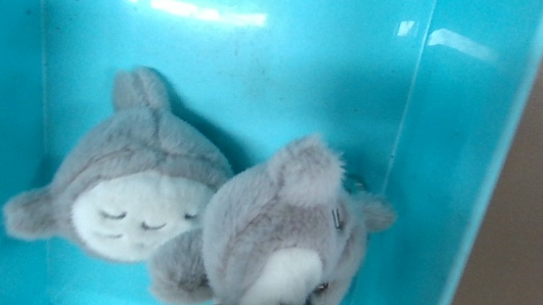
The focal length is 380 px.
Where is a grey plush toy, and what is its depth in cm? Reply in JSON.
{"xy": [133, 187], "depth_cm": 17.4}
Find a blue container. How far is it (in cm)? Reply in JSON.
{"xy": [394, 40], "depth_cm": 21.6}
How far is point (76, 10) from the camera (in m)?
0.218
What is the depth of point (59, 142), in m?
0.242
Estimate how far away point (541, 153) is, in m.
0.233
